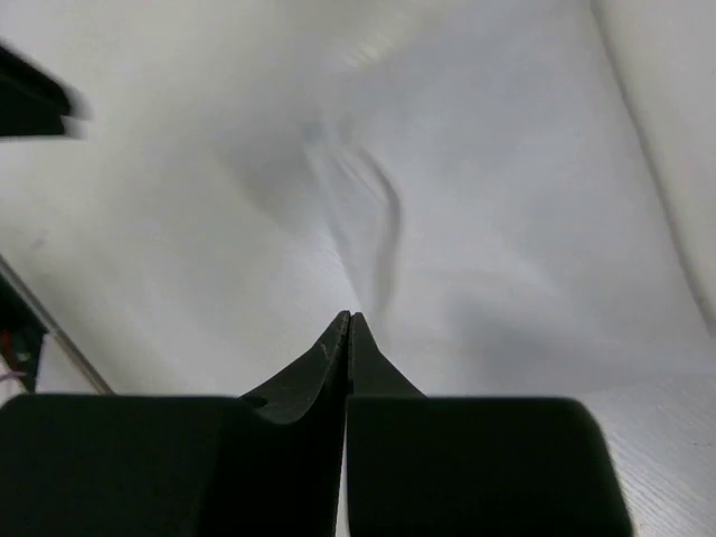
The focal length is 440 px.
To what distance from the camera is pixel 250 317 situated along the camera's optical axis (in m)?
0.33

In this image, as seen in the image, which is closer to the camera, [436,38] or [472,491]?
[472,491]

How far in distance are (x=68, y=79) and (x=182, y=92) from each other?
0.16m

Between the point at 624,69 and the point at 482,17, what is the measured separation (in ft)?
0.24

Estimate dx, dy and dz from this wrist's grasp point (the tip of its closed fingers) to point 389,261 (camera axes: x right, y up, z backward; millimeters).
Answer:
(19, 22, -117)

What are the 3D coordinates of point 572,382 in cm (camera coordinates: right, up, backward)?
(10.6, -6.1, -22.7)

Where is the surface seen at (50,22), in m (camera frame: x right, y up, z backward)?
(-0.294, 0.225, -0.404)

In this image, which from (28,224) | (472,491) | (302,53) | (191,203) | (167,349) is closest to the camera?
(472,491)

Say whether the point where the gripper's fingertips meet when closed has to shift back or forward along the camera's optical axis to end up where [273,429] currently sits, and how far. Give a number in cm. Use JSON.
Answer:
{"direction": "back", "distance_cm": 10.7}

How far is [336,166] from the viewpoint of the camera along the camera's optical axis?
0.28m

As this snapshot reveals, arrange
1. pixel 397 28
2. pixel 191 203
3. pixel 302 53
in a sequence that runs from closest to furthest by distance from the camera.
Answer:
pixel 397 28
pixel 302 53
pixel 191 203

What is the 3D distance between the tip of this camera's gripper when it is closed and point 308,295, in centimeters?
15.7

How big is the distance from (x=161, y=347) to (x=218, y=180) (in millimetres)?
170

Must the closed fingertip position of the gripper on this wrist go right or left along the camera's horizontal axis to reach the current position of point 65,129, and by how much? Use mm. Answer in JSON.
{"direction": "left", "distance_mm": 113}

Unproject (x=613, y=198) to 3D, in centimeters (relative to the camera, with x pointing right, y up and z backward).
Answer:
(11.7, 3.2, -20.7)

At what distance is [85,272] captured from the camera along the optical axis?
43.7cm

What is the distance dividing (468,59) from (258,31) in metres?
0.15

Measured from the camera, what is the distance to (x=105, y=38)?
36.9 cm

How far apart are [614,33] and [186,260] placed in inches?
12.77

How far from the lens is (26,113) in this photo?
0.16 m

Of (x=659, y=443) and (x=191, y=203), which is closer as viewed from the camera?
(x=659, y=443)

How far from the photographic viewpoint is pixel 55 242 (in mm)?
458

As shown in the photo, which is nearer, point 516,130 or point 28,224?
point 516,130

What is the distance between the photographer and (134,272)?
0.40 meters

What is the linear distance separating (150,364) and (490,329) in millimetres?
321

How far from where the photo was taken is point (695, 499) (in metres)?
0.21

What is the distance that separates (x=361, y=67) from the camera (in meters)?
0.26
